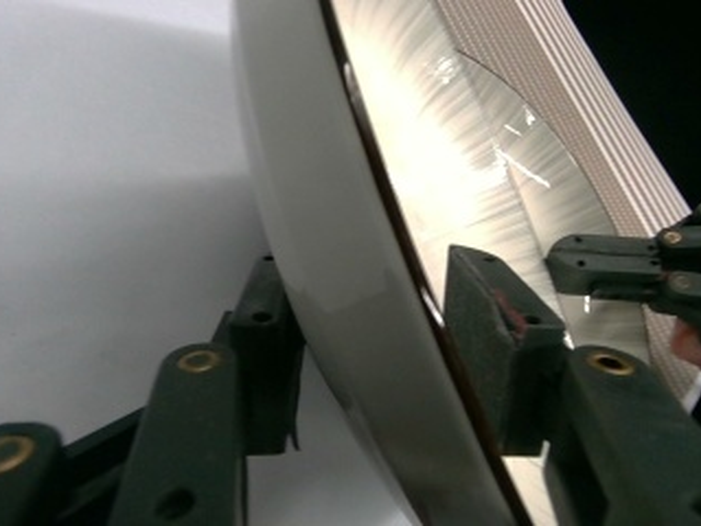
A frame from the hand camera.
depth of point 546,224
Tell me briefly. 232 mm.
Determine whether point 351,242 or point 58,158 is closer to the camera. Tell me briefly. Point 351,242, by the look of it.
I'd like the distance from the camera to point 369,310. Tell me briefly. Close to 63 mm.
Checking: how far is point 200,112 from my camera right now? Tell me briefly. Roughly 169 mm from the viewpoint.
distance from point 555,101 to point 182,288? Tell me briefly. My estimate is 359 mm.
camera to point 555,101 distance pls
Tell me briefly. It's 391 mm away.
